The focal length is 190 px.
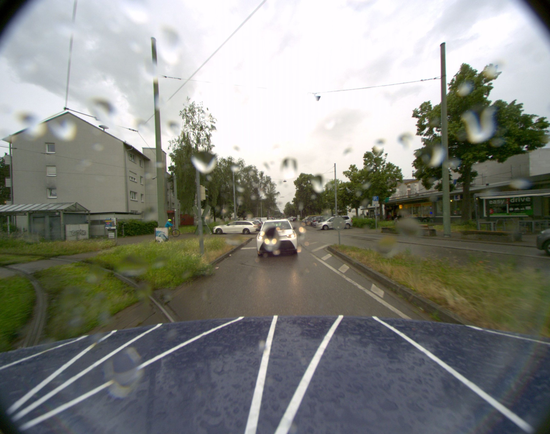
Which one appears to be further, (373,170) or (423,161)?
(373,170)

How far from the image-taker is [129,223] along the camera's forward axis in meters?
18.5

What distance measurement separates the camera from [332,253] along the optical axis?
26.0 ft

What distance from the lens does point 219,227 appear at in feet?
68.4

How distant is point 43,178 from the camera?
2246cm

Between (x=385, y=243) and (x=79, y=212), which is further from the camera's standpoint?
(x=79, y=212)

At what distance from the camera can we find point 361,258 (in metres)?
6.50

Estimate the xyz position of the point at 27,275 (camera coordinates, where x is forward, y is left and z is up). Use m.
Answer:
(6.63, 8.53, -1.93)

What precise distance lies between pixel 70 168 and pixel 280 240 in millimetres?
29949

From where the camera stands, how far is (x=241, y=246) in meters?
11.7

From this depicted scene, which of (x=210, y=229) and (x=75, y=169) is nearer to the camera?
(x=210, y=229)

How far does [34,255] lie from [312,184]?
49228 millimetres

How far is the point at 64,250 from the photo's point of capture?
406 inches

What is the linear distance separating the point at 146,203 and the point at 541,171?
145ft

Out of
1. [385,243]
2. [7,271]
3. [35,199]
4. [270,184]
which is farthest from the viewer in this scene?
[270,184]

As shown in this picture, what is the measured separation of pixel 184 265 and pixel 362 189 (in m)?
27.9

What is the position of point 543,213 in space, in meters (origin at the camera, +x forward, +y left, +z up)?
(15.37, -21.32, 0.49)

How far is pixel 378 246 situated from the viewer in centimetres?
1051

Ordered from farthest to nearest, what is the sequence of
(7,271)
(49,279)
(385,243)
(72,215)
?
(72,215) → (385,243) → (7,271) → (49,279)

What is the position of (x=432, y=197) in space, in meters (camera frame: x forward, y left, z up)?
(24.98, -20.27, 2.85)

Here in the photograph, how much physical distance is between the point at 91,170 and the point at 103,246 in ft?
61.6

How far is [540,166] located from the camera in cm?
1568

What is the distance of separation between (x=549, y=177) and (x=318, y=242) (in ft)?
56.8
